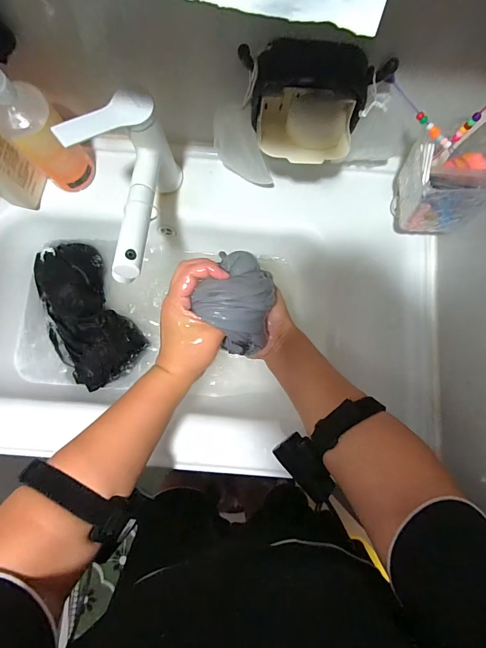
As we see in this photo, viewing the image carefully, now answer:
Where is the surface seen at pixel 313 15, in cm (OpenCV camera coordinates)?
(3.4, -14.6, 16.5)

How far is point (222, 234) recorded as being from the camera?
1.872ft

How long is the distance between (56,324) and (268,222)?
38.0 cm

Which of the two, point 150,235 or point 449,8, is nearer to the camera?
point 449,8

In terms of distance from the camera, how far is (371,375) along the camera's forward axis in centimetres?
49.6

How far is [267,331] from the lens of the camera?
42.2 centimetres

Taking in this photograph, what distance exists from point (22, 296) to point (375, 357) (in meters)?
0.565

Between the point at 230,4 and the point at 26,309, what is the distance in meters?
0.558

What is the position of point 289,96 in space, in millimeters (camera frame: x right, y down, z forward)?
(56, -276, 422)

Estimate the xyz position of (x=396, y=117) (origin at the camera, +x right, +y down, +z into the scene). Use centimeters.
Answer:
(20.0, -26.9, 45.5)

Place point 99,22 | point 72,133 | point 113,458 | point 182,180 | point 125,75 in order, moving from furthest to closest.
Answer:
point 182,180 > point 125,75 > point 99,22 > point 72,133 > point 113,458

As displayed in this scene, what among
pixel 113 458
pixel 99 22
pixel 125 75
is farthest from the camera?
pixel 125 75

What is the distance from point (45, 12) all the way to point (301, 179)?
1.209 ft

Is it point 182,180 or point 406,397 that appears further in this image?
point 182,180

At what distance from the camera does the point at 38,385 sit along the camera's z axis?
0.565m

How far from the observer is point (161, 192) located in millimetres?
543

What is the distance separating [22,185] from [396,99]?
513mm

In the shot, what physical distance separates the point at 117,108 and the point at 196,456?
42.0 centimetres

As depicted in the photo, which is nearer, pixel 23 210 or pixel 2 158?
pixel 2 158

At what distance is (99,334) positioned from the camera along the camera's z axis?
1.792ft

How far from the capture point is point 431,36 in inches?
15.62

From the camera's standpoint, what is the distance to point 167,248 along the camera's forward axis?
0.588 meters

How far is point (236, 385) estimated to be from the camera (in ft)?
1.856
